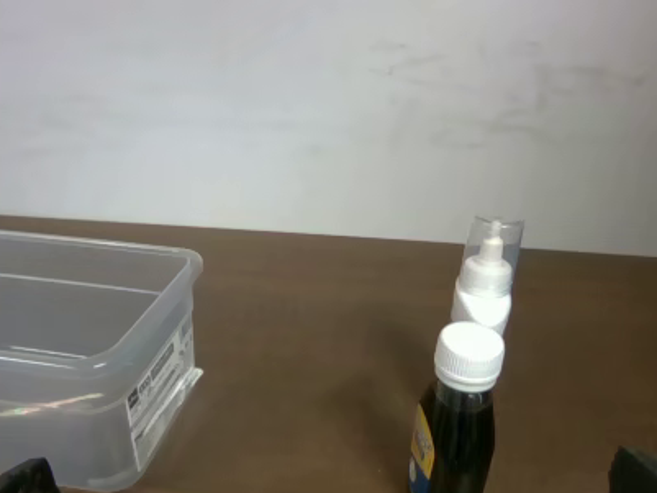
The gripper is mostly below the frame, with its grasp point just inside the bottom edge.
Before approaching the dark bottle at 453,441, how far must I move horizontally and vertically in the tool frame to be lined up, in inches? Right by 2.6 in, down by 3.8 in.
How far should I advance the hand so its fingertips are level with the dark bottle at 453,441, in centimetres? Roughly 12.8 cm.
